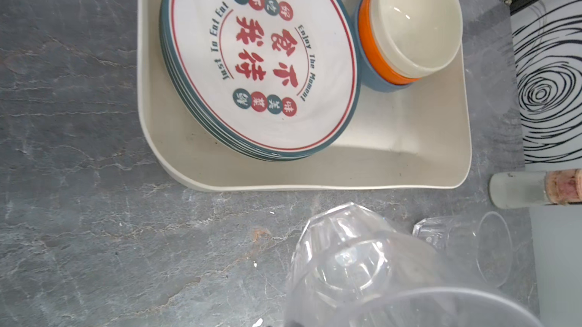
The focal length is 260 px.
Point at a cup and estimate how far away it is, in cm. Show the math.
Location: (408, 15)
Endpoints: (357, 30), (461, 17)
Span in the image = √((461 - 357)² + (30 - 17)²) = 105 px
Actual span ≈ 12.4 cm
Depth = focal length · actual span / span in the image = 260 · 12.4 / 105 = 30.7 cm
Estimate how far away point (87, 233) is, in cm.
20.0
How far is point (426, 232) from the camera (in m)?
0.378
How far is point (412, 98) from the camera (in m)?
0.382
